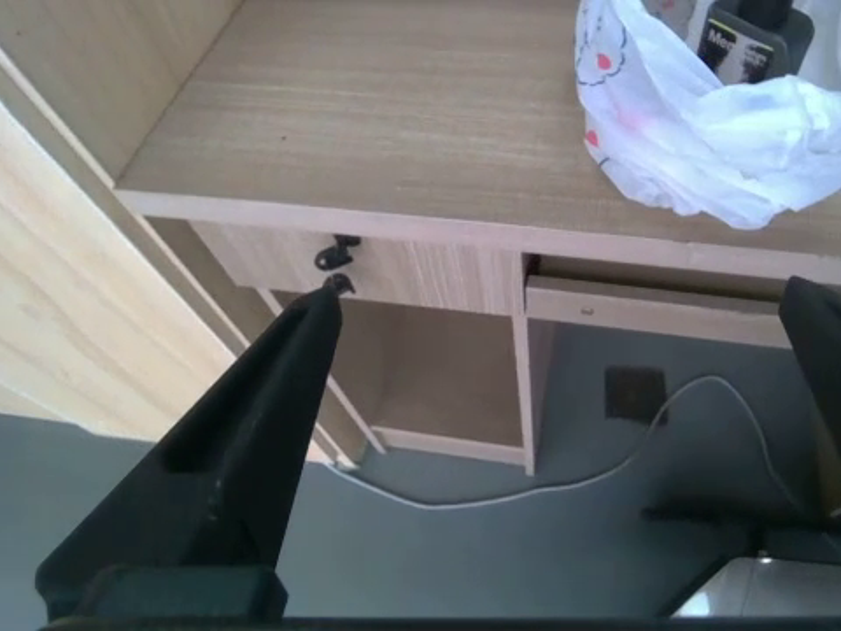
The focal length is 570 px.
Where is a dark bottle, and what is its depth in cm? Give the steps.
Pixel: (756, 41)
Edges: (699, 42), (810, 42)
Size in pixels = 810 − 699 = 111 px
Actual size ≈ 6.8 cm
Depth = focal length × actual size ÷ size in pixels = 570 × 6.8 ÷ 111 = 34.9 cm
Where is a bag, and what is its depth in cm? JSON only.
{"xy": [740, 151], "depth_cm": 29.3}
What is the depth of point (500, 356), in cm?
102.6
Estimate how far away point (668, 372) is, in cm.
113.1
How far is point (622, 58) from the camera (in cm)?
35.2
